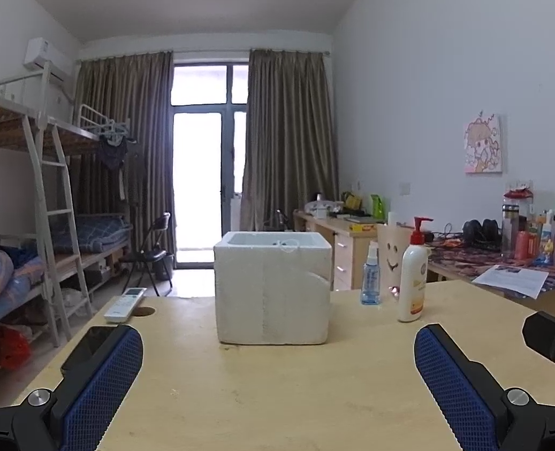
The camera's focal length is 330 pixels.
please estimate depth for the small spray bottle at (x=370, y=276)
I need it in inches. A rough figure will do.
Looks like 27 inches.

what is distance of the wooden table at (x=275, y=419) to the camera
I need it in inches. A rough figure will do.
About 12 inches from the camera.

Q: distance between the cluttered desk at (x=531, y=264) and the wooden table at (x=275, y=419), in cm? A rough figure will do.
approx 113 centimeters

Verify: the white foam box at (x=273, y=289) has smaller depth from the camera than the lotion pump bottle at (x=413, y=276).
yes

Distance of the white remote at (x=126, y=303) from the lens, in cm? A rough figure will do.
Close to 61 centimeters.

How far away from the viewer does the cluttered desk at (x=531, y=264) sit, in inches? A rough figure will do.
37 inches or so.

